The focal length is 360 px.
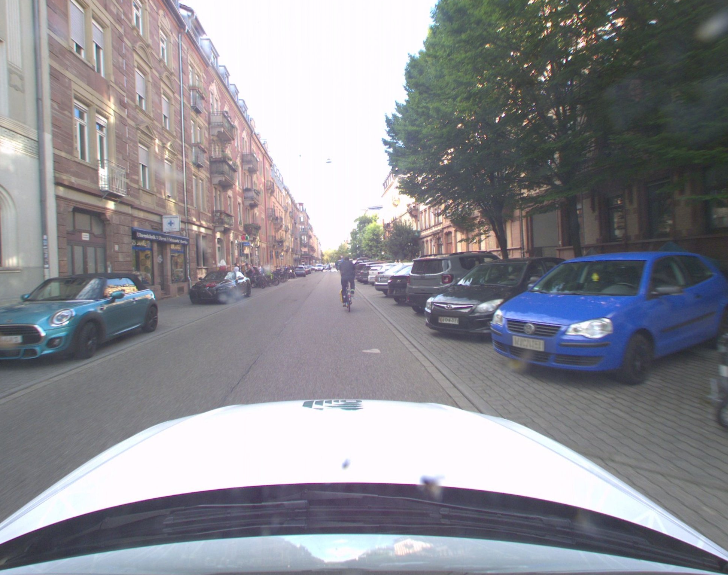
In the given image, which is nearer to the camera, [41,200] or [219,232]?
[41,200]

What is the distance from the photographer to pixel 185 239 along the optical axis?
62.0ft

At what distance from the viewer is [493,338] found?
528 cm

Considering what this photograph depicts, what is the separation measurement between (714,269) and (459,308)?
369 cm

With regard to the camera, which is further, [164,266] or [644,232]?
[164,266]

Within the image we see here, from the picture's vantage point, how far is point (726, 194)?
278 inches

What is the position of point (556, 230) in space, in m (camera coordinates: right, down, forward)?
(11.16, -3.43, 22.71)

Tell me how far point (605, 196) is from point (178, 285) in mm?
20467

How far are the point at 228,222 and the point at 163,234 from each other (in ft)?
31.9

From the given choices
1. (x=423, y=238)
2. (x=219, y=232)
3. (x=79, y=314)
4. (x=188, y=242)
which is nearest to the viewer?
(x=79, y=314)

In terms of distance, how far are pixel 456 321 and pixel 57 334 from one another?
672cm

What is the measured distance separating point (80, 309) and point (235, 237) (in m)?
25.3

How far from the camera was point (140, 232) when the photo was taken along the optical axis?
14349 millimetres

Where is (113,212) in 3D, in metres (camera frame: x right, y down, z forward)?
(-9.44, -2.77, 12.53)

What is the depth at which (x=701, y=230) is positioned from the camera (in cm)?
1255

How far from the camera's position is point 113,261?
495 inches

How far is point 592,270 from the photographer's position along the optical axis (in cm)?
557

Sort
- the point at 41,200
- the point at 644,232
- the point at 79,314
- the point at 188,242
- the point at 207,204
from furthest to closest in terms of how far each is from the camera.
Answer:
1. the point at 207,204
2. the point at 188,242
3. the point at 644,232
4. the point at 41,200
5. the point at 79,314

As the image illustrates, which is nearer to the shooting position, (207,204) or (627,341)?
(627,341)

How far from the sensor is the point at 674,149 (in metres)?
8.13

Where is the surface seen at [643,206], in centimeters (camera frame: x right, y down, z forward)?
(1025, -304, 1453)

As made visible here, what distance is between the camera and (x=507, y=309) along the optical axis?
209 inches

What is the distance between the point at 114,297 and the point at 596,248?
18293 millimetres
